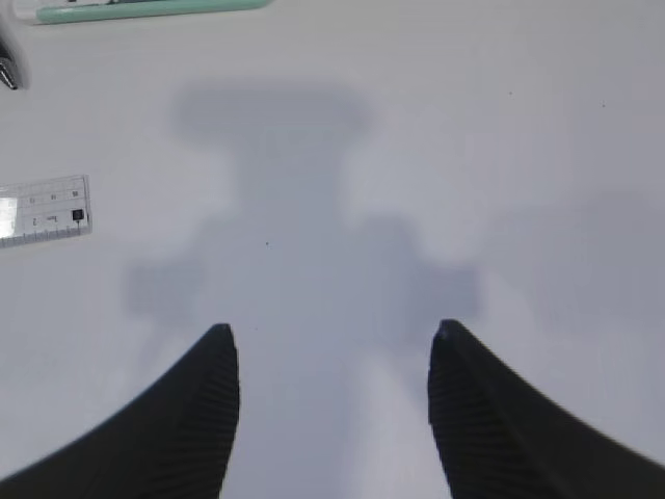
* **distance from fingertips to the ruler:** 19 centimetres.
* **the black pen forward offset from fingertips along the tool axis:** 17 centimetres.
* **the black pen offset from gripper (L/R):** Left: 16 centimetres.
